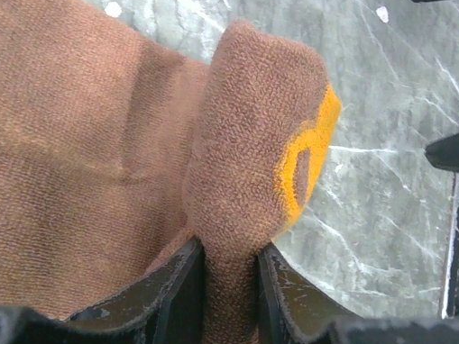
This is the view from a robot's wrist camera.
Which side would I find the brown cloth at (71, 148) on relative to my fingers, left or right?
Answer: Easy: left.
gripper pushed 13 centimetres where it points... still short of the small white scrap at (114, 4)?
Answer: No
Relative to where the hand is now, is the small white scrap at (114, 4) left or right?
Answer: Left, I think.
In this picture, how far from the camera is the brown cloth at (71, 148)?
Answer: About 14.9 centimetres from the camera.
